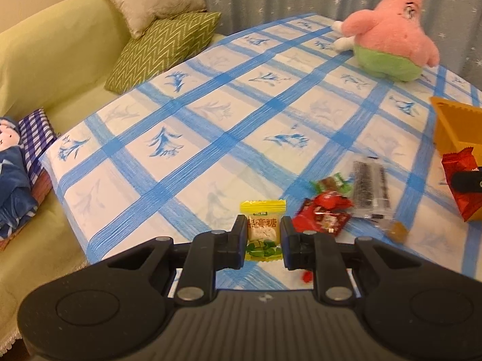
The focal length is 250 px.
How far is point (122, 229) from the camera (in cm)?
23.2
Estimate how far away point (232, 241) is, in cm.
10.4
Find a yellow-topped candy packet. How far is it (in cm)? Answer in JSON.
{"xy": [263, 214], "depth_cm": 15.3}
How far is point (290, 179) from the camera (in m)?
0.293
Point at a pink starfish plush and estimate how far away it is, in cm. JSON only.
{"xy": [391, 44], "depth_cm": 39.5}
